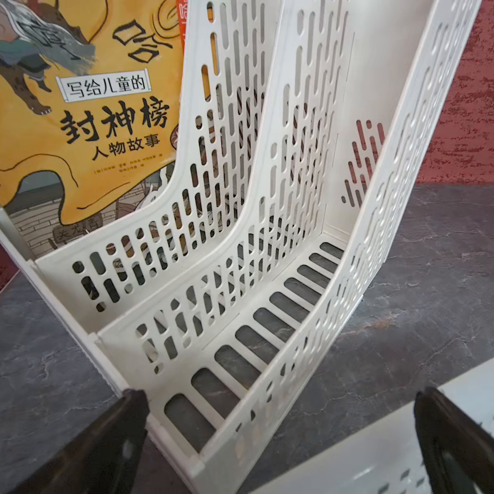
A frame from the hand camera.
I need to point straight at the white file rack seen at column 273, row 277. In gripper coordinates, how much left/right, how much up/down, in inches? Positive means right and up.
-0.3, -2.7
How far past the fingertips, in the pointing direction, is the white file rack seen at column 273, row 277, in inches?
7.0
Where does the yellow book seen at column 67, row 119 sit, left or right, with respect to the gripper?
left
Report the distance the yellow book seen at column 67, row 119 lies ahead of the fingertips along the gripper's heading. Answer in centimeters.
13.8
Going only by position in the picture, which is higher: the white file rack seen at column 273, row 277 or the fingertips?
The white file rack seen at column 273, row 277
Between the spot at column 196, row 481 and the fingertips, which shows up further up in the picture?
The fingertips
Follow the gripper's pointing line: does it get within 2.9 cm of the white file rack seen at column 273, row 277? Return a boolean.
False
